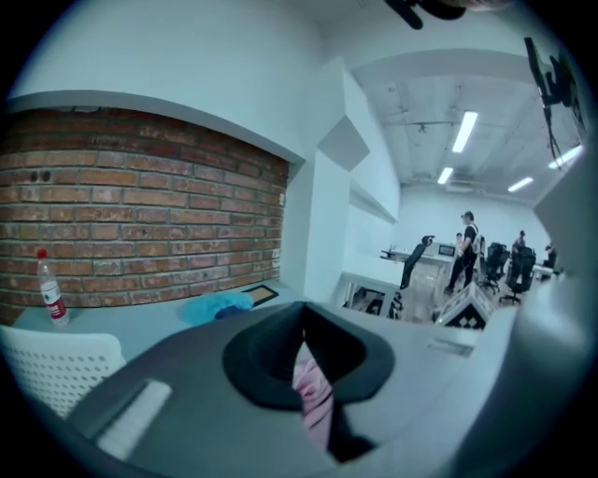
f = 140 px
Operator: Compute the depth of point column 248, row 263 in camera coordinates.
Robot: 66.0 cm
Operator: Going by depth from the camera, is point column 290, row 234 the nearer one relative to point column 366, row 166?
Robot: yes
Operator: Which one is more distant from the lens: point column 350, row 182 or point column 177, row 194?
Robot: point column 350, row 182
Operator: Which sits further from the lens, point column 290, row 189 or point column 377, row 168?
Robot: point column 377, row 168
